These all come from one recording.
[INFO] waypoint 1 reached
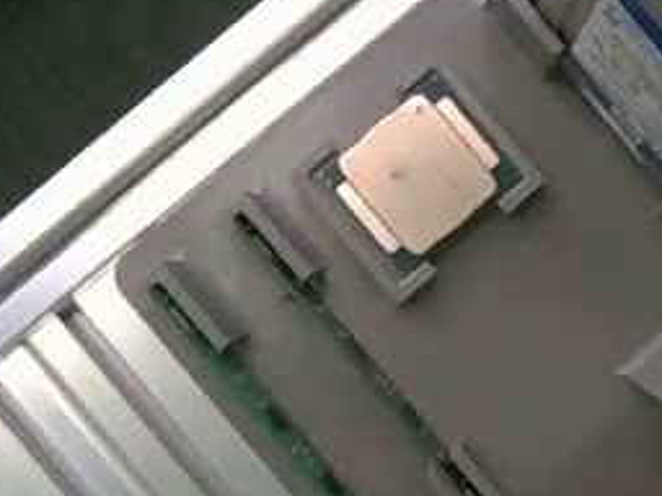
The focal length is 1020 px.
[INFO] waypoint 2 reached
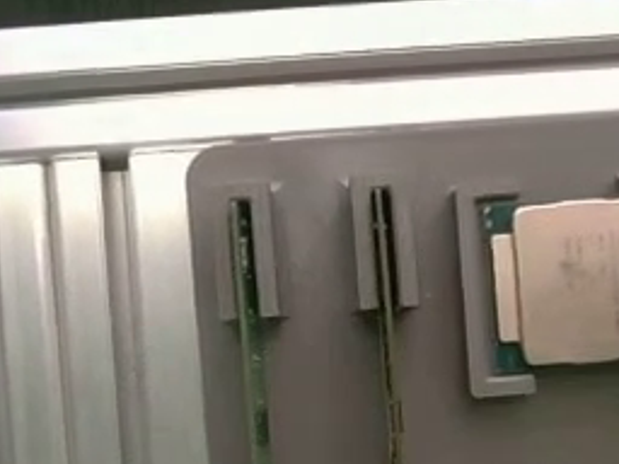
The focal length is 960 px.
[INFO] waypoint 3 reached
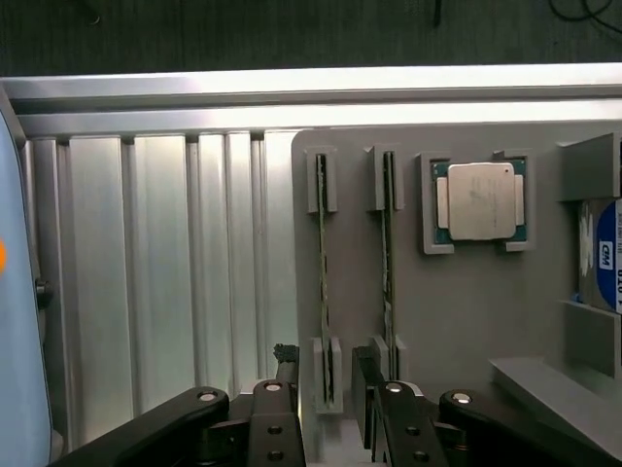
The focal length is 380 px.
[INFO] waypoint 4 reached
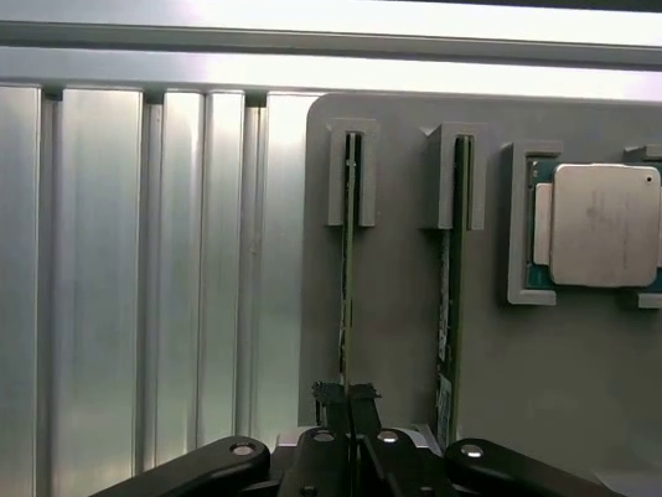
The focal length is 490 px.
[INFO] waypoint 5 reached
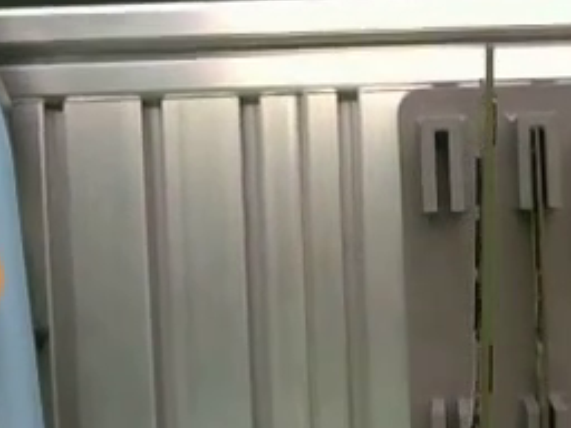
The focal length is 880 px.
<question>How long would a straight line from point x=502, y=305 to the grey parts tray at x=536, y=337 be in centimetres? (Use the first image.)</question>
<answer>1.6 centimetres or so.</answer>
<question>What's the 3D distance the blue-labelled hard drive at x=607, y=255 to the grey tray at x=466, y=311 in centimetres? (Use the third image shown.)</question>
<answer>7.8 centimetres</answer>
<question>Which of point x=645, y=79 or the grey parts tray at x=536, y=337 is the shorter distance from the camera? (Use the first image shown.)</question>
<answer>Point x=645, y=79 is the nearer one.</answer>
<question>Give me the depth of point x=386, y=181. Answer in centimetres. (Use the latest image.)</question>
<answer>About 35.4 centimetres.</answer>
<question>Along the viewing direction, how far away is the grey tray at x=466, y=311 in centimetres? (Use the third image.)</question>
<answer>About 22.9 centimetres from the camera.</answer>
